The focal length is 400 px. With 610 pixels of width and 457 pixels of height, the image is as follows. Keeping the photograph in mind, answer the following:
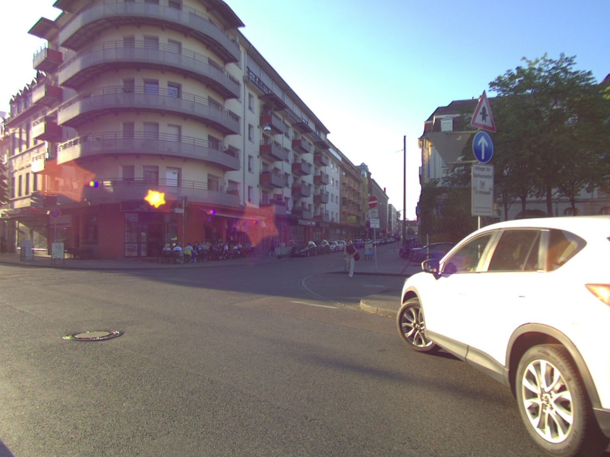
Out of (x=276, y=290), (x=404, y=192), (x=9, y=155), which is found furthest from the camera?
(x=9, y=155)

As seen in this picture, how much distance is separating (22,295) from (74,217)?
22853 mm

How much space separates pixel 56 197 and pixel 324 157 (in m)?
37.2

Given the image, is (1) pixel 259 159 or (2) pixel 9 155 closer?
(1) pixel 259 159

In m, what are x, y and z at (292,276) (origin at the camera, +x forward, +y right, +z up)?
(18.23, -0.60, -2.11)

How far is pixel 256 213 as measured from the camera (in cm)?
3555

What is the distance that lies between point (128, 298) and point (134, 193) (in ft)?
54.2

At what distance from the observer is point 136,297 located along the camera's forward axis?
33.8ft

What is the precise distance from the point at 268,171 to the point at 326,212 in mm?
26205

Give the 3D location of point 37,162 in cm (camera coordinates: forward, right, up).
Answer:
(3652, -2436, 583)

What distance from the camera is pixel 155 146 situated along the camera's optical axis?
997 inches

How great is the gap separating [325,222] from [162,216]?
113 feet

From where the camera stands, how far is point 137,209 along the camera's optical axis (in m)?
25.5

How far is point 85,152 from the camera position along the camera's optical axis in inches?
1020

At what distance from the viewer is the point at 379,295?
1075cm

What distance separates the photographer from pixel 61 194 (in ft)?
105

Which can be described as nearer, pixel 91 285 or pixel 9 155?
pixel 91 285

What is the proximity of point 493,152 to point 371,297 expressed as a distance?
5.01 meters

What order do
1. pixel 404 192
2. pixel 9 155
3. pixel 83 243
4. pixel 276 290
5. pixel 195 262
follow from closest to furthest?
pixel 276 290, pixel 195 262, pixel 83 243, pixel 404 192, pixel 9 155

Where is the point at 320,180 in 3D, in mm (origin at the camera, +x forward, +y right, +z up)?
(58076, 2112, 6694)

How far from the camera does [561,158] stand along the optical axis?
2494cm

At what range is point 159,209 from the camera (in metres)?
25.9

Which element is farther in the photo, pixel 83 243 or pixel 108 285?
pixel 83 243
